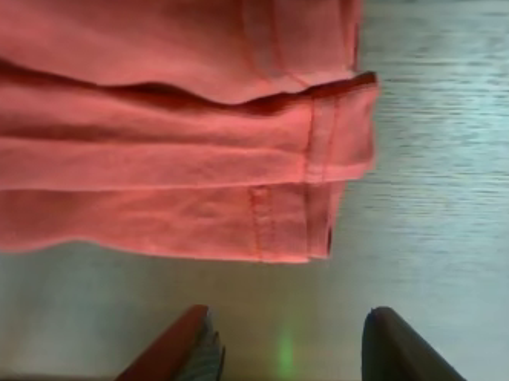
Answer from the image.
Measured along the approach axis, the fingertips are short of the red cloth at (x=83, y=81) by 6.2 centimeters.
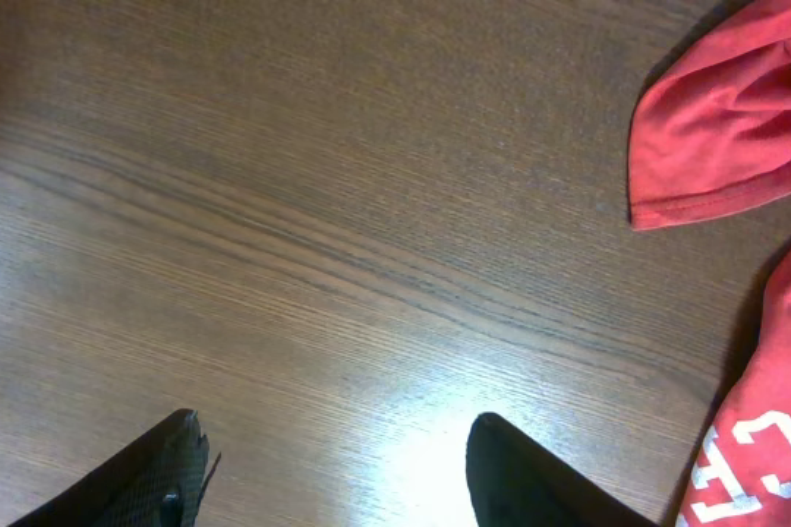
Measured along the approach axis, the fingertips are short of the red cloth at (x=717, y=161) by 17.3 centimeters.
